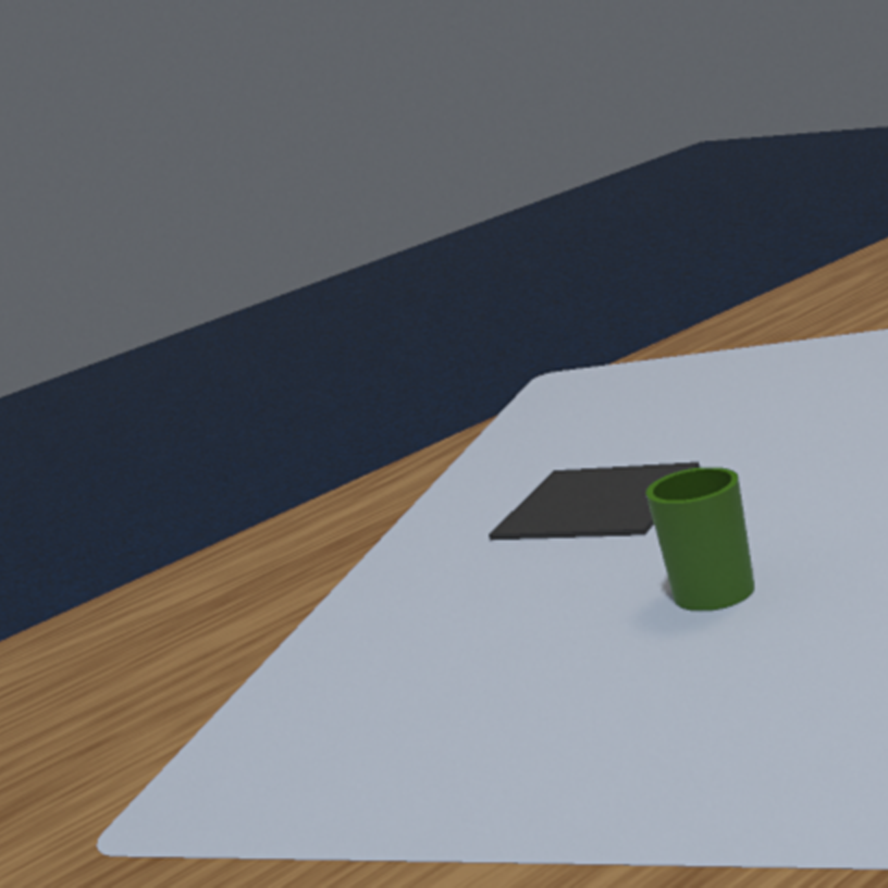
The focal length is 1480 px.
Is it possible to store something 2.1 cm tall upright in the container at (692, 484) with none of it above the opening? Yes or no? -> yes
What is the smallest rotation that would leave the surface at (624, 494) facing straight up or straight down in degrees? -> 0 deg
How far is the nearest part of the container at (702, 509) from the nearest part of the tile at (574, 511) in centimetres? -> 5.9 cm
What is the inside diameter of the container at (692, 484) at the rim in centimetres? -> 3.0 cm
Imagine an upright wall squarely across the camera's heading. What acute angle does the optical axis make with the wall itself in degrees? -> 73 deg
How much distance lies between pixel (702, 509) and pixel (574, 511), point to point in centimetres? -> 14.4 cm
